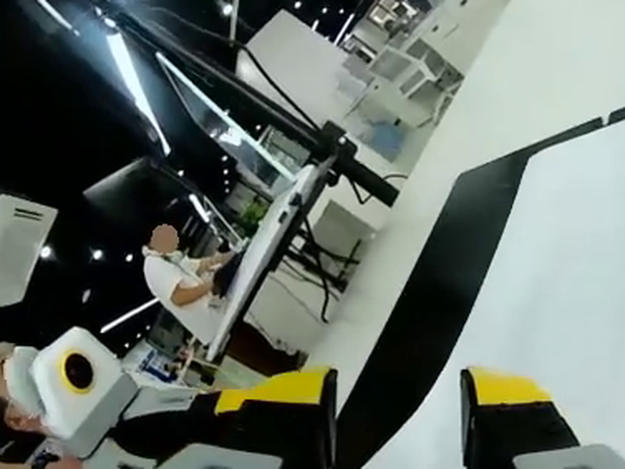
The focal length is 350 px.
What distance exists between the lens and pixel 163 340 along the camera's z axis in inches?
200.23

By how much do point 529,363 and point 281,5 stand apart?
520.3 cm

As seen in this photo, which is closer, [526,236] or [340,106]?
[526,236]

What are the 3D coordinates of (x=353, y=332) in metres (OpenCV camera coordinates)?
(0.043, 0.109, 0.378)

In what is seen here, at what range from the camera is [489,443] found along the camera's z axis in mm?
68

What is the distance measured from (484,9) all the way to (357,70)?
179.4 cm

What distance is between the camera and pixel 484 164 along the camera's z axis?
0.318m

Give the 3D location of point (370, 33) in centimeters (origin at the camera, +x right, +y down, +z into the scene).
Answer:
(73.4, -298.4, 455.2)

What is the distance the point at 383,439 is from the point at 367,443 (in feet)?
0.068

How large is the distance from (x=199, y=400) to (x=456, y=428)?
0.524 feet

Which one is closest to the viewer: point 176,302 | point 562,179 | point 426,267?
point 562,179

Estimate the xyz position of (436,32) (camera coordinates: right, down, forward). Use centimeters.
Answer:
(88.4, -156.7, 224.1)

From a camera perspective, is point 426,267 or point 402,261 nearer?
point 426,267

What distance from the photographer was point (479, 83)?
1.571ft

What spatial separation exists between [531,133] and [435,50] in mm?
2665

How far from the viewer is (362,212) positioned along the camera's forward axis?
6.038 feet

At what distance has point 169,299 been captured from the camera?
2037mm

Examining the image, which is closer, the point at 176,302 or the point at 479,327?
the point at 479,327

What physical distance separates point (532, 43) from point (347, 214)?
1.480 m

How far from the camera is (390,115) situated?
369.4 centimetres

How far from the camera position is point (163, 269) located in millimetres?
2066

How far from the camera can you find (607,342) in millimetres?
108

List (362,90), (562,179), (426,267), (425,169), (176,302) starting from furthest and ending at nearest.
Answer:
1. (362,90)
2. (176,302)
3. (425,169)
4. (426,267)
5. (562,179)
